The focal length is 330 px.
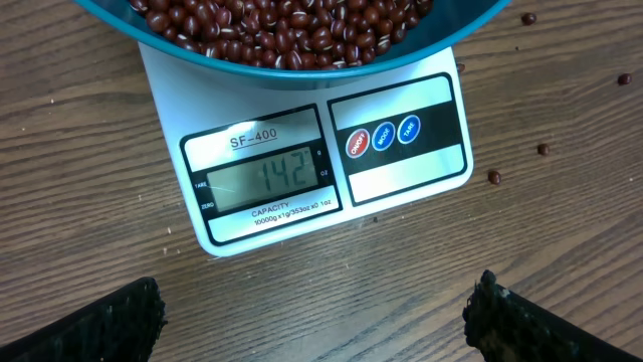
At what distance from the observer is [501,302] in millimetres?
84

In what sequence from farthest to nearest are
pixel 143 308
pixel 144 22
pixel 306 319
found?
pixel 306 319, pixel 144 22, pixel 143 308

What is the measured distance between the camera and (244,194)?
6.35 inches

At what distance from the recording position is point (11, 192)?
6.36 inches

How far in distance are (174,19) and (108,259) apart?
0.125 metres

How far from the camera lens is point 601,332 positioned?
207mm

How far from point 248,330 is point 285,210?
7.1 centimetres

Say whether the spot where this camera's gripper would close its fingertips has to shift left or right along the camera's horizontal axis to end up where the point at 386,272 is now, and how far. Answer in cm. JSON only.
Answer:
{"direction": "right", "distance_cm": 3.7}

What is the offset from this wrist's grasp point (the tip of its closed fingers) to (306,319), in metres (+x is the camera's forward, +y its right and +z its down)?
(0.086, -0.008, 0.043)

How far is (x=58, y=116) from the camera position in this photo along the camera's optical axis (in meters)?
0.165

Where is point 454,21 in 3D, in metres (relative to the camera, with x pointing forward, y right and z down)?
(0.104, 0.042, -0.051)

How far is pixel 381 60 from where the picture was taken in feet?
0.432

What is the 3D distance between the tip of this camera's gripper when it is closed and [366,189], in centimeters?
8.4

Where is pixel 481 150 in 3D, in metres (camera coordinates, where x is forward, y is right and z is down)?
(0.197, 0.096, -0.019)

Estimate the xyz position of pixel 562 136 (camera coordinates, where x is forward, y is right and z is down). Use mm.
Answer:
(204, 151, -29)

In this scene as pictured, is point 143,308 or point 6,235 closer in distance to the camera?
point 143,308

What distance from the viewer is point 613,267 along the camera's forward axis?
20.9 cm

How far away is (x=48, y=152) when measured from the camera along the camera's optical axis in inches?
6.46

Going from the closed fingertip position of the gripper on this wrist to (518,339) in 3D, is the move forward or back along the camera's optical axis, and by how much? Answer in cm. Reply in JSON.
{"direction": "back", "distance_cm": 1.9}

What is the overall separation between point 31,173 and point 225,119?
0.104 meters

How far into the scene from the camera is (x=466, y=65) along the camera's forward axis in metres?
0.196

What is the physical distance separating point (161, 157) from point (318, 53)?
0.334 ft

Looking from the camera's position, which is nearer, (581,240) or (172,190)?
(172,190)

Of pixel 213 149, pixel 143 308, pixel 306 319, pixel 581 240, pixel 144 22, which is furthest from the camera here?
pixel 581 240

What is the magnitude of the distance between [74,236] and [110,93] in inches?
3.00

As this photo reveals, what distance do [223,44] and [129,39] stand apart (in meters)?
0.087

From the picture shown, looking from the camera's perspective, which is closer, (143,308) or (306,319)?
(143,308)
